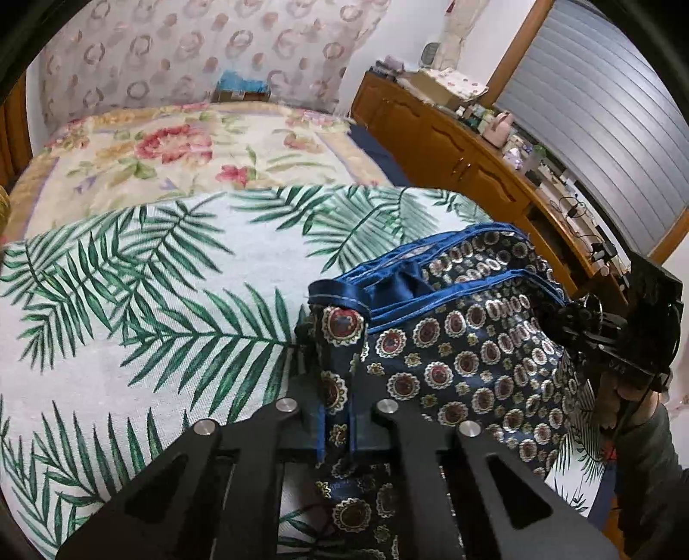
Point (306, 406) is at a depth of 0.083 meters.
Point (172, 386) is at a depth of 0.096 meters.
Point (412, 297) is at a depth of 0.139 meters.
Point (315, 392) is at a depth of 0.089 meters.
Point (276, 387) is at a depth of 0.113 meters.
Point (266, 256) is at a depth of 0.153 meters.
